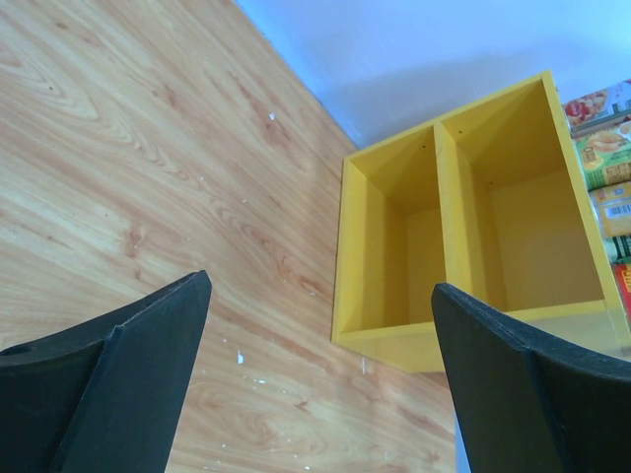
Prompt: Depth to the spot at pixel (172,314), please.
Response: 11.1 cm.

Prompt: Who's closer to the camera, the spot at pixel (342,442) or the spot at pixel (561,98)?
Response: The spot at pixel (342,442).

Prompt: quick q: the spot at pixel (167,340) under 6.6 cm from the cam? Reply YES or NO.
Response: NO.

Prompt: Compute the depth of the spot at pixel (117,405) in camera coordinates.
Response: 8.3 cm.

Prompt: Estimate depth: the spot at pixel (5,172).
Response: 29.0 cm.

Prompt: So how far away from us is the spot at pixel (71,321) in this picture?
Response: 30.2 cm.

